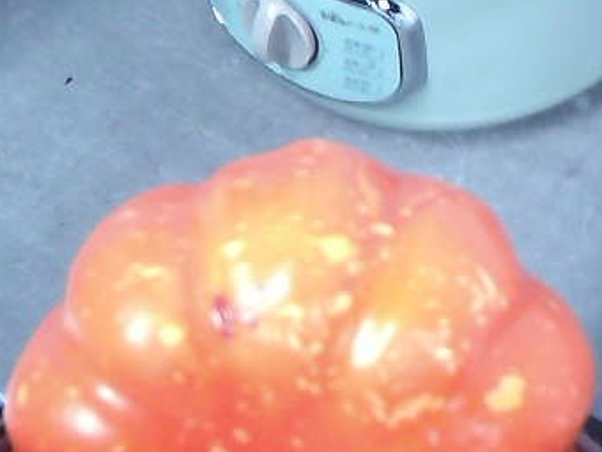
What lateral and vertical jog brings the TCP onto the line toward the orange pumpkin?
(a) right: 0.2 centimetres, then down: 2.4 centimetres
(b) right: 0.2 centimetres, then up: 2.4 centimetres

(b) right: 0.2 centimetres, then up: 2.4 centimetres

